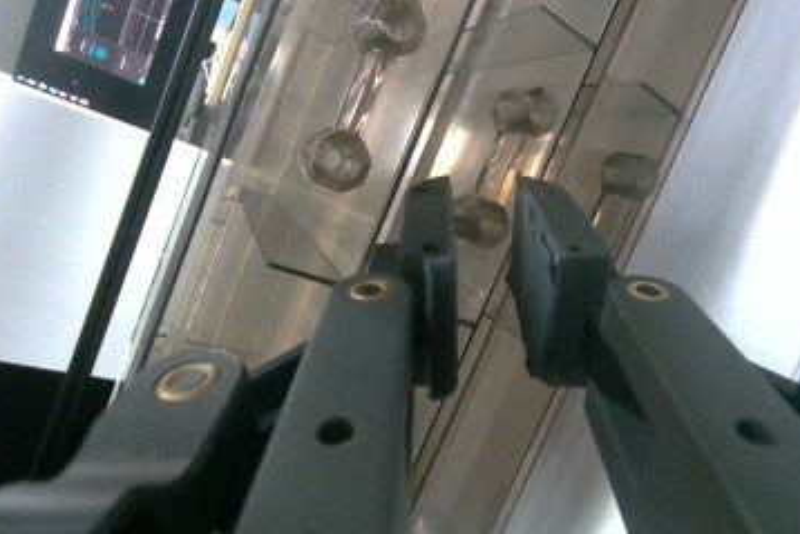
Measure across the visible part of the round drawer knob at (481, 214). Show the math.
Physical size ~ 1.0 cm
Opposite edges: (481, 197), (481, 246)
Size in the image = 246 - 197 = 49 px
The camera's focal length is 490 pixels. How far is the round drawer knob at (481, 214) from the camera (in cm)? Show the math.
Depth = focal length * physical size / size in the image = 490 * 1.0 / 49 = 10.0 cm
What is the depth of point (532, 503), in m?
0.134
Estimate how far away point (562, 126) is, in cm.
11.0
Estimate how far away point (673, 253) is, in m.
0.121
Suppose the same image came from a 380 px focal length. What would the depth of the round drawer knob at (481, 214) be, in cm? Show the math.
Depth = focal length * physical size / size in the image = 380 * 1.0 / 49 = 7.8 cm
